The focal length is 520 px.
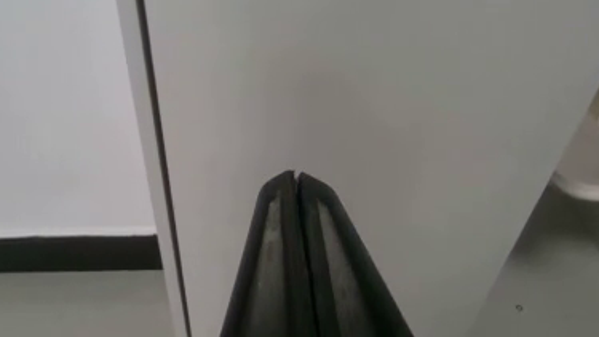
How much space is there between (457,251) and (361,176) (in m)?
0.105

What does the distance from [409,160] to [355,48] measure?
8.0 centimetres

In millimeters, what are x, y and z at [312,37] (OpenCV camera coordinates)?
(5, -59, 245)

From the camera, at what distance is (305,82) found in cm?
25.9

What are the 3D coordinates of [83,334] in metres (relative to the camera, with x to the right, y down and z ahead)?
(-0.275, 0.211, 0.635)

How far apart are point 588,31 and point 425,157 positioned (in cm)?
9.5

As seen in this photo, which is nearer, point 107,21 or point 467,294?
point 467,294

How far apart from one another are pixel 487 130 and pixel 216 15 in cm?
15.9

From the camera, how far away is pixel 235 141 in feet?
0.902

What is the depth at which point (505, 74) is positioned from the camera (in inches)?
10.84

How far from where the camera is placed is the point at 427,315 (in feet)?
1.337

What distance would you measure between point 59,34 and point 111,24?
52 millimetres

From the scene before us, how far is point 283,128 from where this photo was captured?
27.5cm

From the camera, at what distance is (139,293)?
68.6cm

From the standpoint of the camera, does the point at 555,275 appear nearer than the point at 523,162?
No

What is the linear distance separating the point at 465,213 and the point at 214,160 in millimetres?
162

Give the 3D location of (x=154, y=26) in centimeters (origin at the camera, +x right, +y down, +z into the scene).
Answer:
(-6.3, -6.1, 22.9)

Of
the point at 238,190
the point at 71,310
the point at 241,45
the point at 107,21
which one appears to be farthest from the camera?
the point at 71,310

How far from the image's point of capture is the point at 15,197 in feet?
2.040

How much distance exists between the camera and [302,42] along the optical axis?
0.246 m

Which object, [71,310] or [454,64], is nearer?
[454,64]

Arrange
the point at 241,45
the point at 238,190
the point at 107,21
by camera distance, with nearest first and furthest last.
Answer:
the point at 241,45 < the point at 238,190 < the point at 107,21

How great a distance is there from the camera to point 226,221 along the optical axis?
31.1 centimetres
